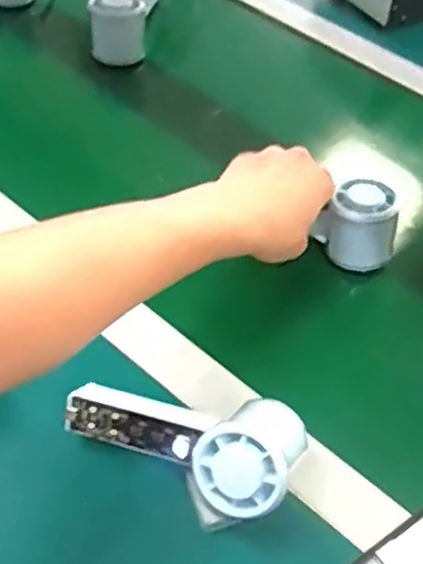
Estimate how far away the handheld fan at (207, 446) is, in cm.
45.5
